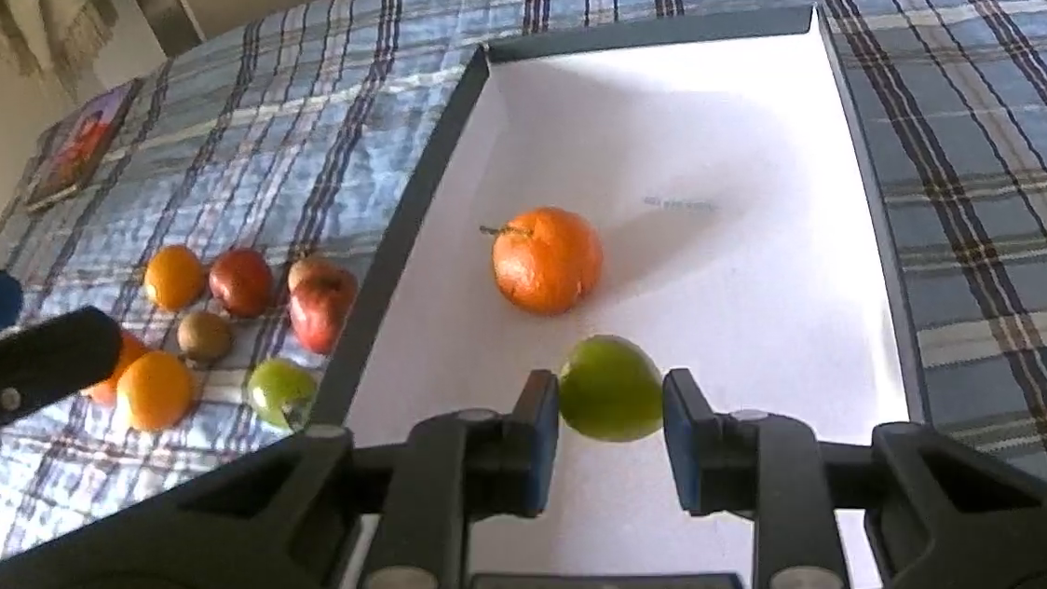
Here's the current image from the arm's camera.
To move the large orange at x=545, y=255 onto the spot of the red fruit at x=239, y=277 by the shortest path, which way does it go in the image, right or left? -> left
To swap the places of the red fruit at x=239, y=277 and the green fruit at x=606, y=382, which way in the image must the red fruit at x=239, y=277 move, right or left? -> right
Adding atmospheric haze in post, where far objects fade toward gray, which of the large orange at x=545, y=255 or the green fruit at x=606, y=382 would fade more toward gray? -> the large orange
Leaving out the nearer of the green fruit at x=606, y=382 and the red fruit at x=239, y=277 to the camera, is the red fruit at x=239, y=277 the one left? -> yes
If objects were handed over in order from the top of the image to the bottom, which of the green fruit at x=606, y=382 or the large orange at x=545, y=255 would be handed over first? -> the large orange
